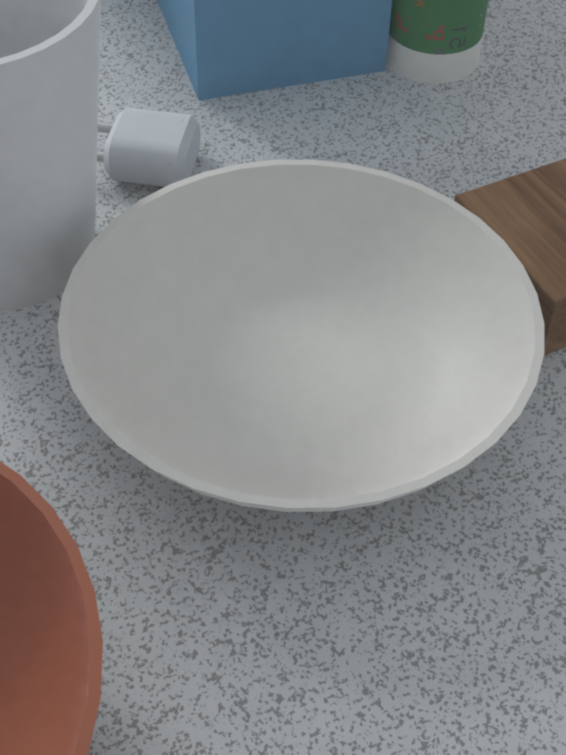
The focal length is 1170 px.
1. Which is the more distant of the bowl at (301, 335) and pixel (469, 66)?
Pixel (469, 66).
2. Depth comparison between pixel (314, 576) and pixel (524, 175): which is farther?
Pixel (524, 175).
3. Quick check: how far is the plug at (149, 147) from pixel (109, 214)? In cm, please.
3.1 cm.
4. Quick one: depth of pixel (109, 214)? In cm, please.
46.2 cm.
